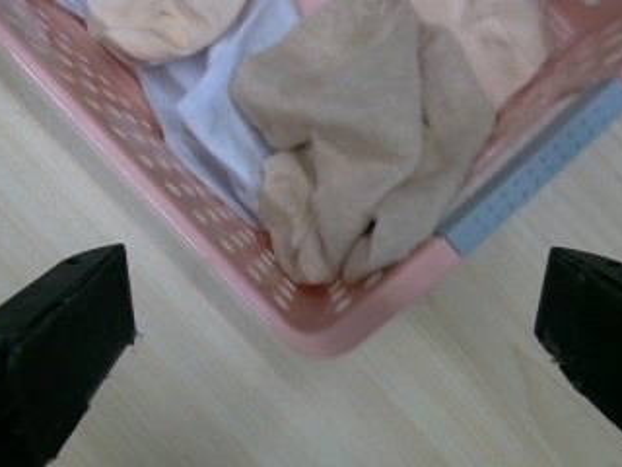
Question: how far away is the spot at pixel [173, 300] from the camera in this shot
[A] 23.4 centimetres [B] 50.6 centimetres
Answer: [A]

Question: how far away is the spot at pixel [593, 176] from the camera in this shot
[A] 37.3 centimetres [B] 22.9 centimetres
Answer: [B]

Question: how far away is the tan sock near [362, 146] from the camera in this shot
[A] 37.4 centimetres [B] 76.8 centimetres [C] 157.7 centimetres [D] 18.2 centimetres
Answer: [D]

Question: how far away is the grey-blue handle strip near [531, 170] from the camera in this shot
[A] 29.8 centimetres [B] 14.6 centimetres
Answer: [B]

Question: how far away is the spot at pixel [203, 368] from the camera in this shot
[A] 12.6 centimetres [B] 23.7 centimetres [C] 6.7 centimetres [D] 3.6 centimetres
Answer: [B]

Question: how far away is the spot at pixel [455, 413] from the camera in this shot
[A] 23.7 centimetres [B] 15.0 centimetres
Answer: [A]

